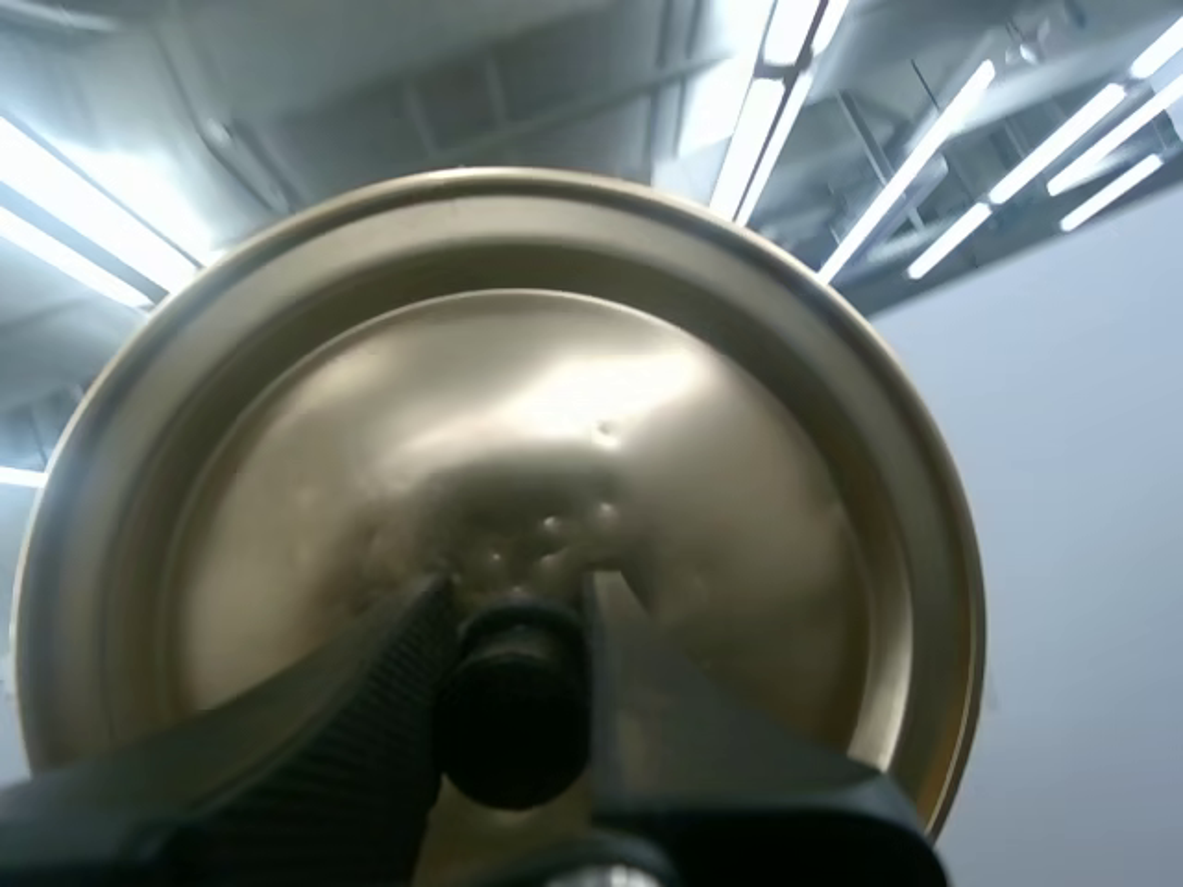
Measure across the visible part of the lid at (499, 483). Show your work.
Actual span ≈ 17.2 cm
Edge pixels: (58, 454), (967, 514)
Span in pixels = √((967 - 58)² + (514 - 454)²) = 911 px
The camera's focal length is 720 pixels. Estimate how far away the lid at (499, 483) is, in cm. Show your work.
Distance from the camera = focal length · actual span / span in pixels = 720 · 17.2 / 911 = 13.6 cm
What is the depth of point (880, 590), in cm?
14.5
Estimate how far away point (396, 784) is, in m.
0.096
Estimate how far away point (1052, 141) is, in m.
3.978
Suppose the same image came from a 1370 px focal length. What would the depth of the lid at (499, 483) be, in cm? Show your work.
Distance from the camera = focal length · actual span / span in pixels = 1370 · 17.2 / 911 = 25.9 cm
